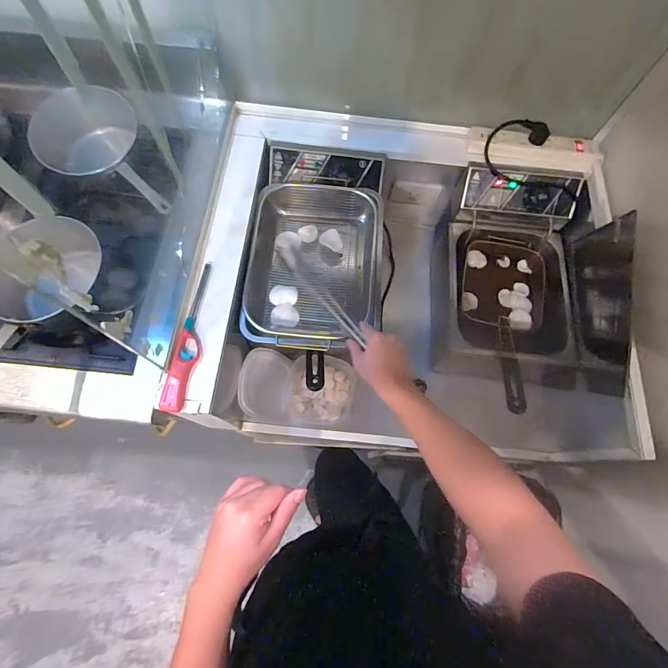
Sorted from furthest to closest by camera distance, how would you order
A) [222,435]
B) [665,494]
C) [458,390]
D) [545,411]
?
1. [222,435]
2. [458,390]
3. [545,411]
4. [665,494]

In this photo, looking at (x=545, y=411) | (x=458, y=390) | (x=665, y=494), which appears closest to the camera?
(x=665, y=494)

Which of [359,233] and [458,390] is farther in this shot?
[458,390]

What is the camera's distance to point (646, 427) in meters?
0.615

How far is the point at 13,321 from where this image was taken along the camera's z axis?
57.1 cm

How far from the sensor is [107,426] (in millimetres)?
1319

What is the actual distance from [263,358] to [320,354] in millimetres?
162

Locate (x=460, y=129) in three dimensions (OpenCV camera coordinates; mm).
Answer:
(263, -427, 775)

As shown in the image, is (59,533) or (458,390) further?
(59,533)

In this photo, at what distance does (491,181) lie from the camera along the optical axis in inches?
31.75

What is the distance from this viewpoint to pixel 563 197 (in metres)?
0.823

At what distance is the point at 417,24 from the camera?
62.6 centimetres

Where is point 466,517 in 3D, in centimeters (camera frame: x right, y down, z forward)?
(15.5, 21.5, 43.4)

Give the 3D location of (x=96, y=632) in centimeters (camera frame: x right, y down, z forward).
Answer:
(-80.0, 100.6, 125.1)

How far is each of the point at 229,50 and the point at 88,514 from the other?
1.530 metres

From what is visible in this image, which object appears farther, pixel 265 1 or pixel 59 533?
pixel 59 533

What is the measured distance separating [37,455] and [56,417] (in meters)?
0.195

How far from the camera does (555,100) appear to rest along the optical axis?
29.55 inches

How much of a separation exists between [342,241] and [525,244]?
1.445 ft

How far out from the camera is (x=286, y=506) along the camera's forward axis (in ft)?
1.301

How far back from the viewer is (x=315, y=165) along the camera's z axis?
0.810 meters

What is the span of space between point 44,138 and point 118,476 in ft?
3.725

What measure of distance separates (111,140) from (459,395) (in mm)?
978
